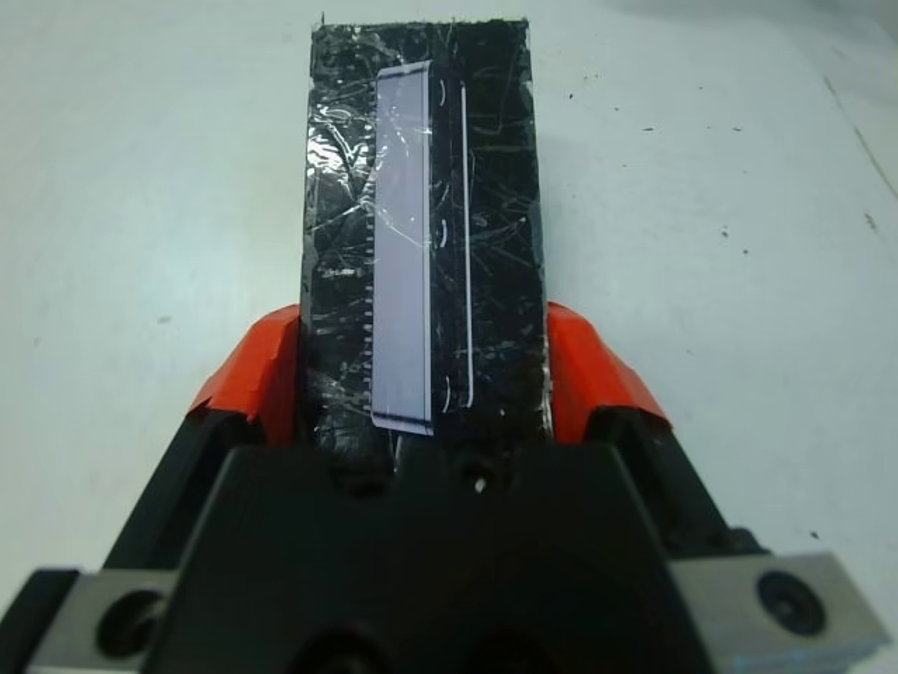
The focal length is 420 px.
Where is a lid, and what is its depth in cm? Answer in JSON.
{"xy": [423, 239], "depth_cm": 10.5}
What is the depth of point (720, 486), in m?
0.12
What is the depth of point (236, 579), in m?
0.04
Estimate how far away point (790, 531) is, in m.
0.11
